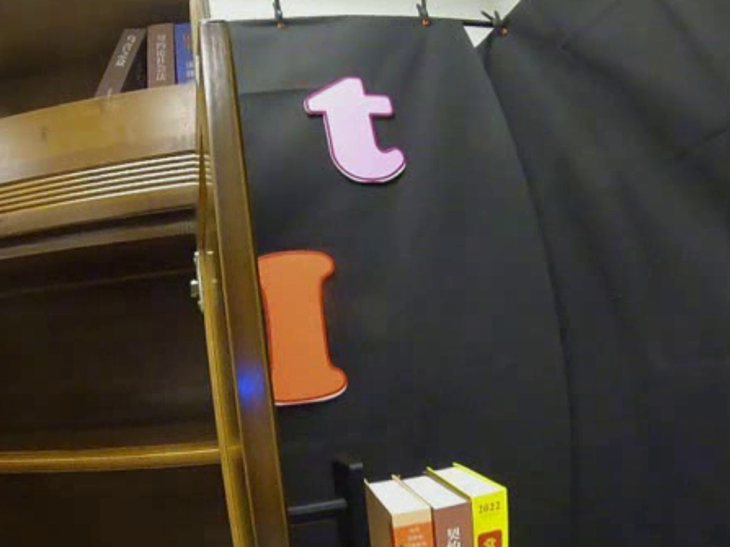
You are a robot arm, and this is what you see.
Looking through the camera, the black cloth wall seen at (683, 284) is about 77 cm away.
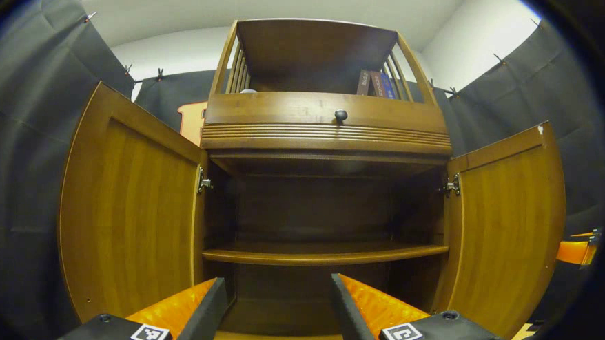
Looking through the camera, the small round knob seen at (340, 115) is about 42 cm away.
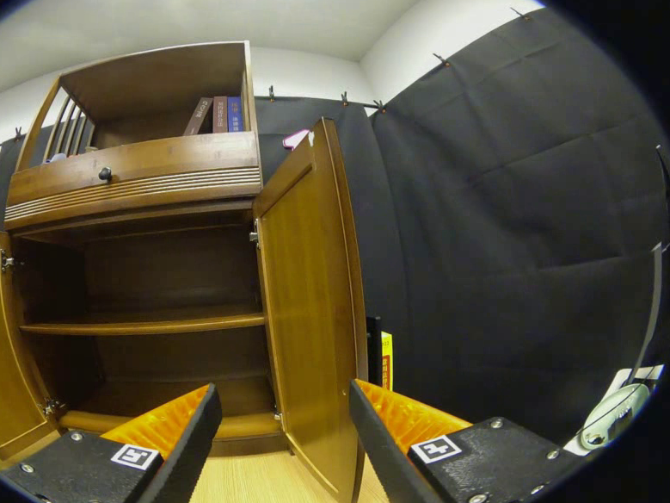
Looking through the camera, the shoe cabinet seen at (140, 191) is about 37 cm away.
